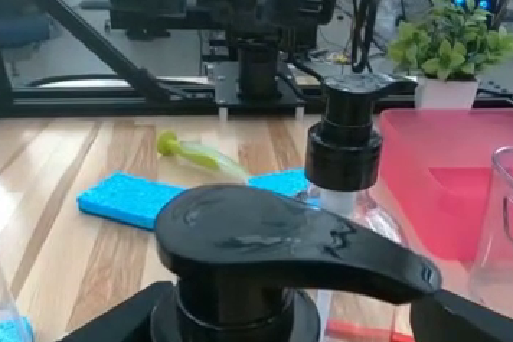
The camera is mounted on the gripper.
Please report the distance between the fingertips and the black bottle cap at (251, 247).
1.6in
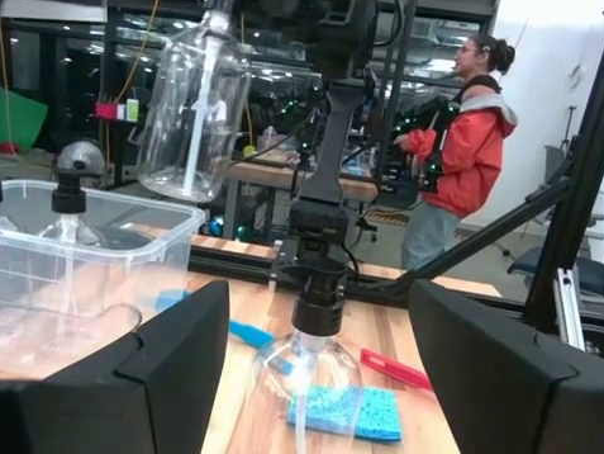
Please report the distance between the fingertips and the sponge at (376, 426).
12.0in
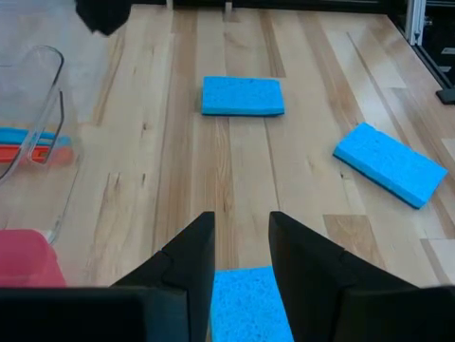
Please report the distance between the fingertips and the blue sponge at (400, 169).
10.8in
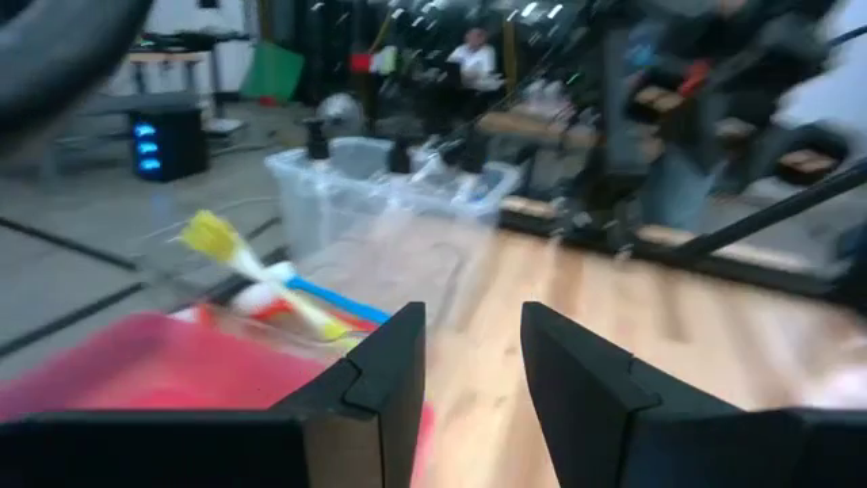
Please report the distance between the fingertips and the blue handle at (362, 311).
13.7in
